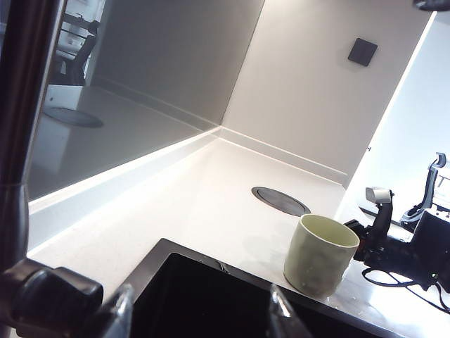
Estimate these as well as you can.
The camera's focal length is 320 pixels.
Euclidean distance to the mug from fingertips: 37.2cm
